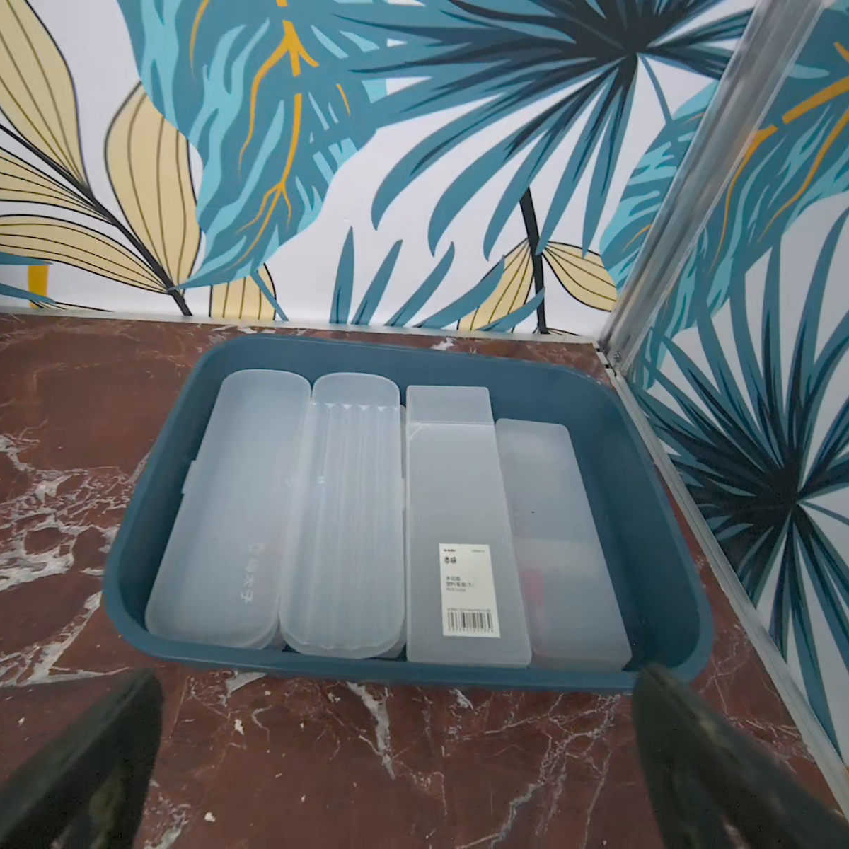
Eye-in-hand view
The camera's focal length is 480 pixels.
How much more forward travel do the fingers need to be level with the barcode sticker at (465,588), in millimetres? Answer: 155 millimetres.
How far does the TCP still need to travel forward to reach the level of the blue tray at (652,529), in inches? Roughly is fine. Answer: 8 inches.
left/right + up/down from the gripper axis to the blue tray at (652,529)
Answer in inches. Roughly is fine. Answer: 7 inches right / 5 inches down.
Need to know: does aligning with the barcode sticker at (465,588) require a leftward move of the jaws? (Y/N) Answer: N.
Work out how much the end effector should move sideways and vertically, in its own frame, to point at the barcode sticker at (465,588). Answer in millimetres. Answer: 42 millimetres right / 128 millimetres down.
